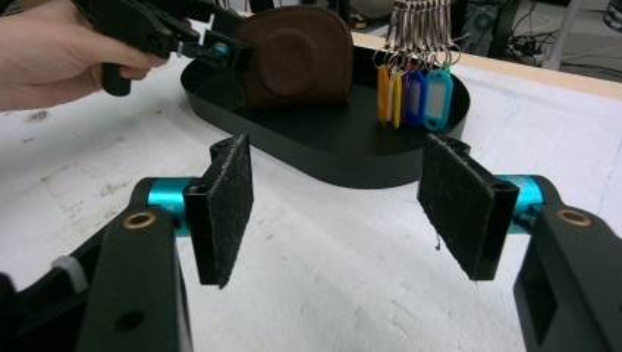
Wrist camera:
> How much more depth does the spot at pixel <30, 141> have than the spot at pixel <100, 241>, in cm? Roughly is fine.
25
> the camera and the spot at pixel <148, 101> more than 20 centimetres apart?
Yes
> With the spot at pixel <603, 213> as zero, what's the depth of the spot at pixel <542, 157>, in cm? Roughly is fine.
4
> How far does the spot at pixel <575, 16> lie from the point of view of this shot, in cm? Roughly is fine.
131
> the depth at the spot at pixel <602, 25>, in cm? Roughly is fine.
175
> Calculate the distance from the spot at pixel <100, 241> to the spot at pixel <542, 157>. Measure in cm. Roughly is fine.
27
